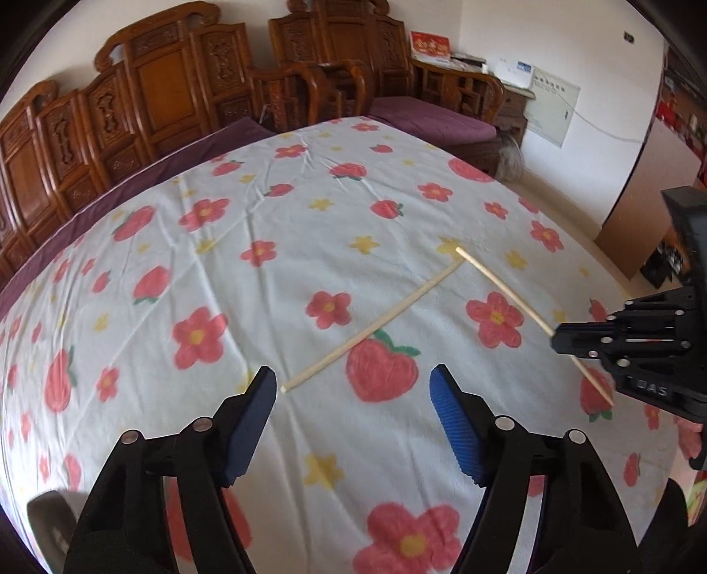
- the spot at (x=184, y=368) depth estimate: 6.9 inches
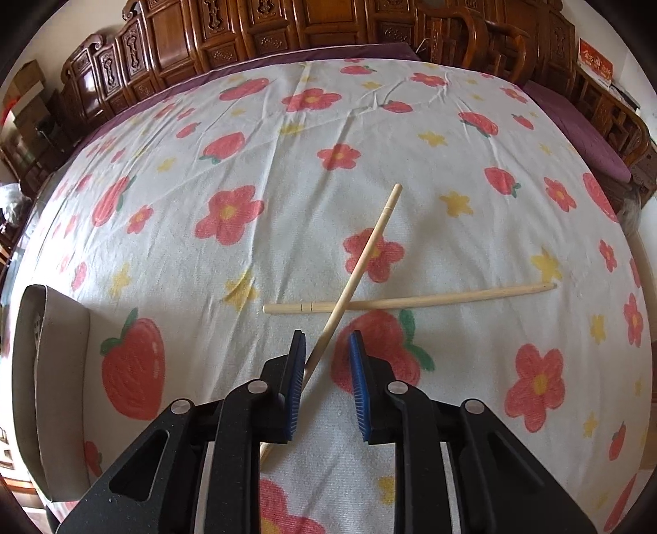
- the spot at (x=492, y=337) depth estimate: 4.7 inches
